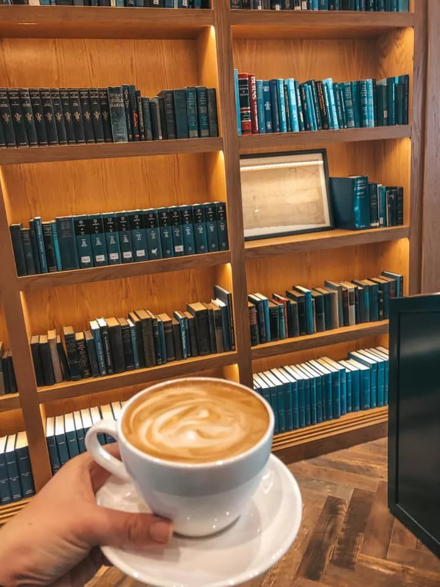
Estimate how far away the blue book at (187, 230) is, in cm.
199.0
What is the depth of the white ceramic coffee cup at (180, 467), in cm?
60.1
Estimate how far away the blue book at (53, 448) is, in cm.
199.8
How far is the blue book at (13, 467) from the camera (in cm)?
197.2
